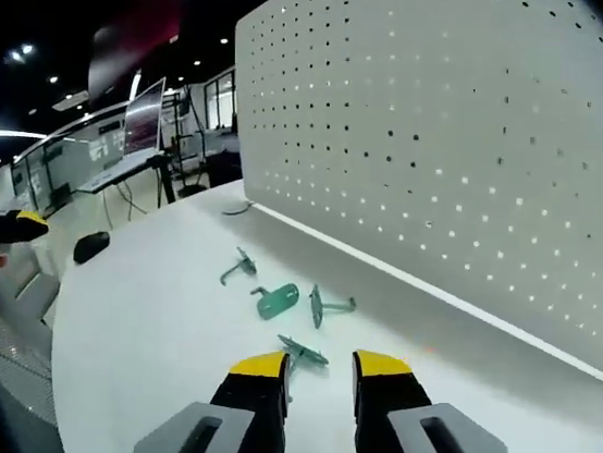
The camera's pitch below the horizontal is 28 deg.
